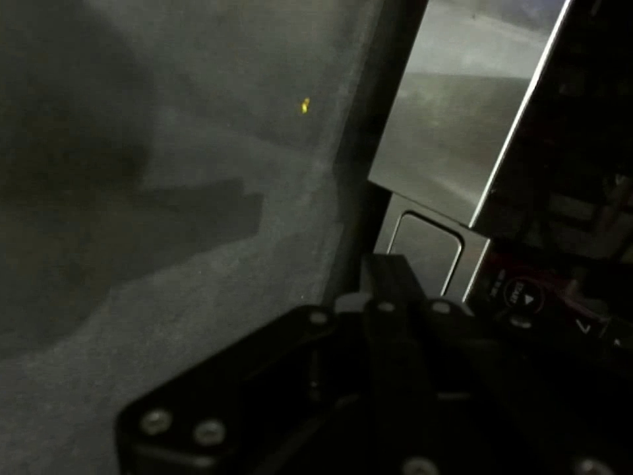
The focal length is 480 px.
(1) What's the depth to the silver button located at (430, 247) in millimetres? Leave out the unit.
Solution: 223
(2) What's the depth to the round button located at (522, 295) in millimetres? Leave out the unit.
Solution: 203
(3) What's the depth to the spot at pixel (264, 227) in millimetres? Leave out the unit.
Solution: 215
